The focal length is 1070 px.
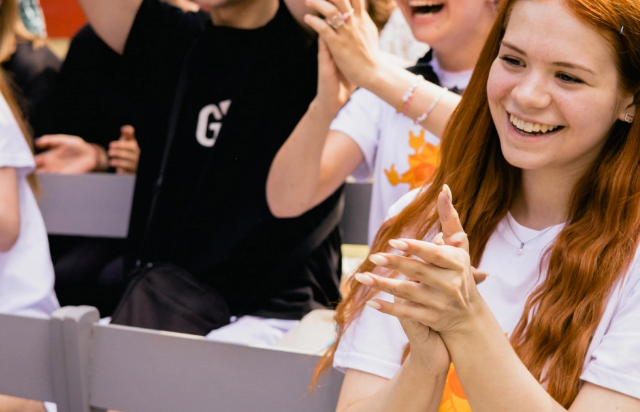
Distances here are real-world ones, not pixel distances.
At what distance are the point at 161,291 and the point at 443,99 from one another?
0.79 meters

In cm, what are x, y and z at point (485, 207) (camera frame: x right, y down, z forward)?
(26, 0, 168)

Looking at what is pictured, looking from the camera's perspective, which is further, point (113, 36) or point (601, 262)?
point (113, 36)

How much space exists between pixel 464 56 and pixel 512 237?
0.91m

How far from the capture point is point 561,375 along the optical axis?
1.48 m

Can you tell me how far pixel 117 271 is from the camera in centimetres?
315

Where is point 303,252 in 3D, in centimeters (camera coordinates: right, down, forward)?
(-4, 11, 263)

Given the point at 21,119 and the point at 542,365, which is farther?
the point at 21,119

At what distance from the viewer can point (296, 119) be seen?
8.69 feet

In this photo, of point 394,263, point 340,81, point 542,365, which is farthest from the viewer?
point 340,81

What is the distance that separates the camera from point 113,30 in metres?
2.94

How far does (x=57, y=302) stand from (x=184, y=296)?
59 cm

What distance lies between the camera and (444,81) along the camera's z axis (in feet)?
8.24

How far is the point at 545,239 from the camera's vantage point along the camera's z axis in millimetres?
1616

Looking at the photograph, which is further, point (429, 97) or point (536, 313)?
point (429, 97)

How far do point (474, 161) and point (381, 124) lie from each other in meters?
0.82

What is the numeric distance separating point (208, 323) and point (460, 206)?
3.22ft

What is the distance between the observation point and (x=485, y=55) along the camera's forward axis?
1.68 metres

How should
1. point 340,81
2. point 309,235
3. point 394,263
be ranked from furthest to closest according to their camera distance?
point 309,235
point 340,81
point 394,263

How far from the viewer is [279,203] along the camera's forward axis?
2.41m

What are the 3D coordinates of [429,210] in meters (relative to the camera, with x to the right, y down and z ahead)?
(0.17, 0.01, 1.68)

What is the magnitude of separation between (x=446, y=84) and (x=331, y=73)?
1.38 feet

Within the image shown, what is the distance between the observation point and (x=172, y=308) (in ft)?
8.08
